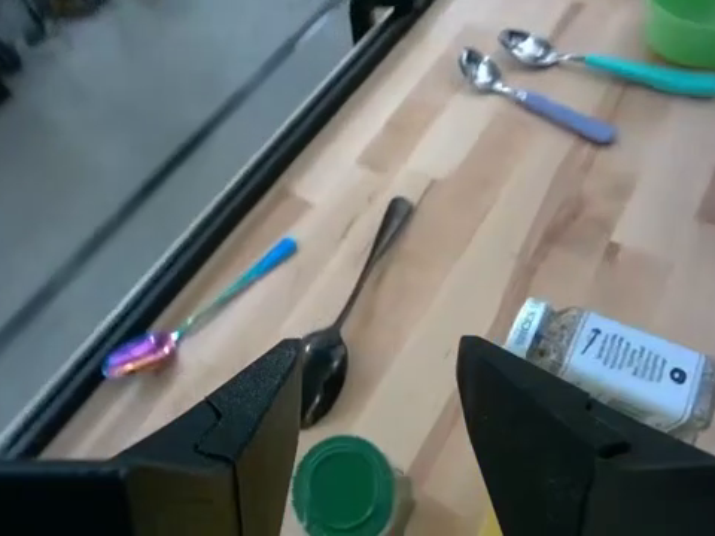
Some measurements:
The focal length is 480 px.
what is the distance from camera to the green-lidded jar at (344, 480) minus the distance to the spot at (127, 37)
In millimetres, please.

-2165

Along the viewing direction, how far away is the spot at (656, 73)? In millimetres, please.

430

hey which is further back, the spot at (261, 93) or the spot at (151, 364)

spot at (261, 93)

